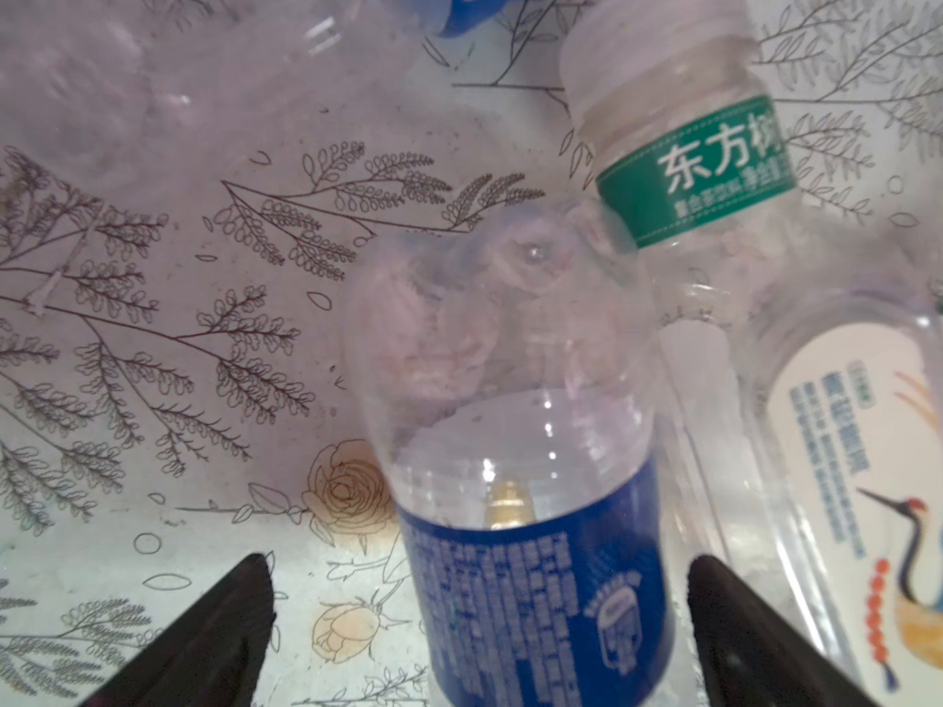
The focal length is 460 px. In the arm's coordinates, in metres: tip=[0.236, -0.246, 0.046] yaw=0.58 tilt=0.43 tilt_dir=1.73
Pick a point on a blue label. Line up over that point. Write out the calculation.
Blue label: at (549, 626)
Where the gripper would land: (479, 584)
Error right in the image ≈ 0.009 m
Error up in the image ≈ 0.003 m
Image right, in the arm's axes = (cos(yaw), sin(yaw)) = (cos(0.58), sin(0.58)) = (0.836, 0.548)
Image up, in the arm's axes = (-sin(yaw), cos(yaw)) = (-0.548, 0.836)
Move = error right · image right + error up · image up = 0.009 · (0.836, 0.548) + 0.003 · (-0.548, 0.836) = (0.006, 0.007) m
Goal = tip + move = (0.236, -0.246) + (0.006, 0.007) = (0.242, -0.239) m
Length of the move = √(0.006² + 0.007²) = 0.009 m
Lined up to begin with (within 0.02 m)? 0.009 < 0.02, so yes
